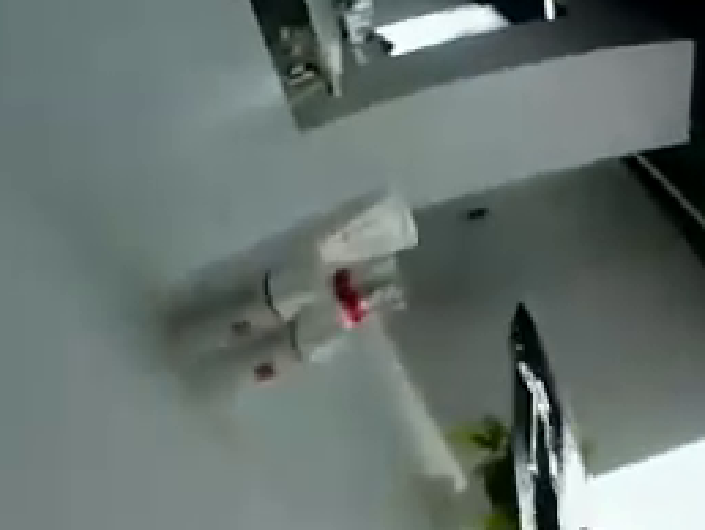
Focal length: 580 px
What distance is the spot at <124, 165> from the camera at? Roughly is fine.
I'd say 41 centimeters.
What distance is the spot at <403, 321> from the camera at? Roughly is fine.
I'd say 333 centimeters.
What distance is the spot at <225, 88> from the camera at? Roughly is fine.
I'd say 74 centimeters.
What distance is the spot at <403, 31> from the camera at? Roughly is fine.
I'd say 584 centimeters.
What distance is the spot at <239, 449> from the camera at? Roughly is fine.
I'd say 43 centimeters.
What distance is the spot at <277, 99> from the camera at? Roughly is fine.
I'd say 106 centimeters.
